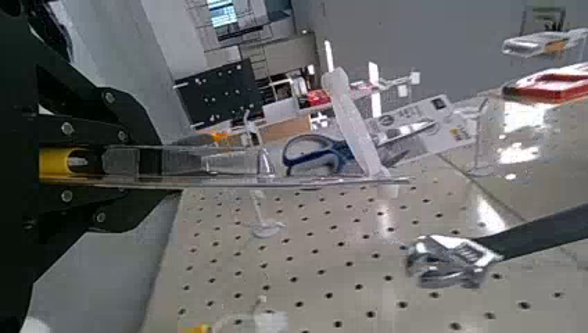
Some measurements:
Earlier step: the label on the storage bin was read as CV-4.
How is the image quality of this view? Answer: Somewhat soft and grainy, with bright glare spots
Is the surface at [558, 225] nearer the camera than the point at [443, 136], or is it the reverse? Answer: The surface at [558, 225] is closer.
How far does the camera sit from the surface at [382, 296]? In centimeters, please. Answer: Estimated at 26.7cm.
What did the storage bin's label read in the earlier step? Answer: CV-4
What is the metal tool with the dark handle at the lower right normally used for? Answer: Turning nuts and bolts
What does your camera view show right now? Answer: A gripper is over a pale surface dotted with holes, with blue-handled scissors in packaging, an adjustable wrench and other items around a cluttered room.
